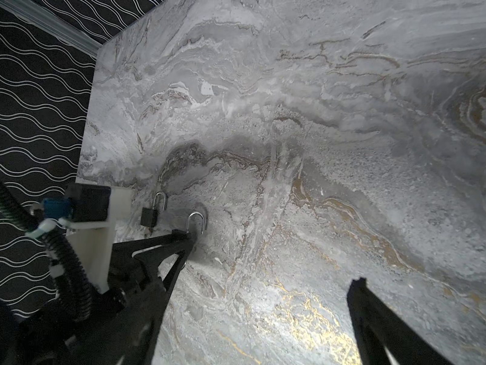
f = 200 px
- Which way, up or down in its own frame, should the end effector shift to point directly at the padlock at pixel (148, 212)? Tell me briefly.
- Shift down.
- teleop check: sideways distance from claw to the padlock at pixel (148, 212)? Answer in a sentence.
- Compared with the fingertips, the padlock at pixel (148, 212) sits off to the side by 181 millimetres left.
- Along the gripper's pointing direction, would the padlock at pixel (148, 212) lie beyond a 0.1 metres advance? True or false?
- True
